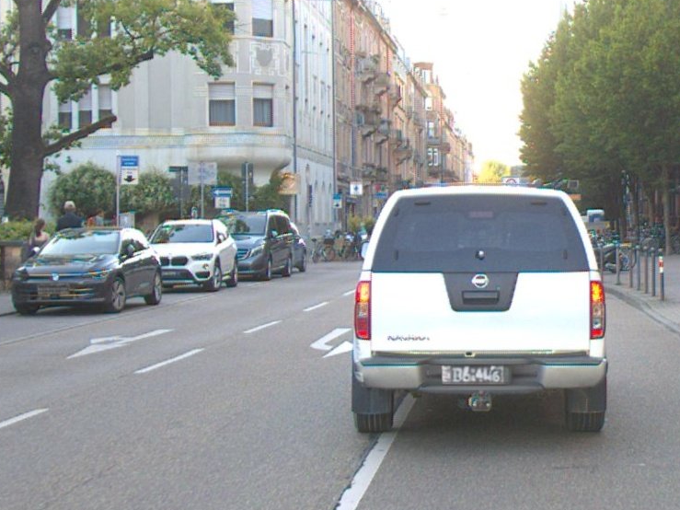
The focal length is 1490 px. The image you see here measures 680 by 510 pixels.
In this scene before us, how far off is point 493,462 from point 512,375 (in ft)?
1.94

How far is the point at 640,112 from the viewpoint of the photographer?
5573cm

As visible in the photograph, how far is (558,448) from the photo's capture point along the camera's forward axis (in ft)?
33.5

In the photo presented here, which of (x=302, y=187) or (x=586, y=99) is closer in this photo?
(x=586, y=99)

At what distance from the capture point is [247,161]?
63.8 metres

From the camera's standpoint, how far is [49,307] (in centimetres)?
2859

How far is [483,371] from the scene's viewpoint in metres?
9.81

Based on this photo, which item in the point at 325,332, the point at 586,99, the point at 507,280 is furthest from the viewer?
the point at 586,99

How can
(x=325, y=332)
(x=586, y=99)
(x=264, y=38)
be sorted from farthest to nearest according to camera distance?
(x=264, y=38)
(x=586, y=99)
(x=325, y=332)

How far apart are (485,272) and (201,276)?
2514cm

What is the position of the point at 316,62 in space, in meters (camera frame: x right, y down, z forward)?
(-1.19, -9.92, 80.72)

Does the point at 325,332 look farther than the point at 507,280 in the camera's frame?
Yes

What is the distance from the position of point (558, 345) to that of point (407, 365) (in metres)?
1.01

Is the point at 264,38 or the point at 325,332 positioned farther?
the point at 264,38

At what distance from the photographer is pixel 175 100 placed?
6463 centimetres

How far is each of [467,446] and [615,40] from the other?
47.2 meters

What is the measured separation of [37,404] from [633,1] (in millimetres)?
46834

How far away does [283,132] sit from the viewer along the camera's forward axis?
64.7 meters

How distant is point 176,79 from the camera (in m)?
64.6

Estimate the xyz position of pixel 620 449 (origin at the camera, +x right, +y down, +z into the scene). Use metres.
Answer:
(1.90, 1.26, 9.97)

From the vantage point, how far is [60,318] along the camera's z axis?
83.9ft

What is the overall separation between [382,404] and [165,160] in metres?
55.1

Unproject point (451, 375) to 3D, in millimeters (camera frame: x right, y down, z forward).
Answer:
(716, 740, 9583)
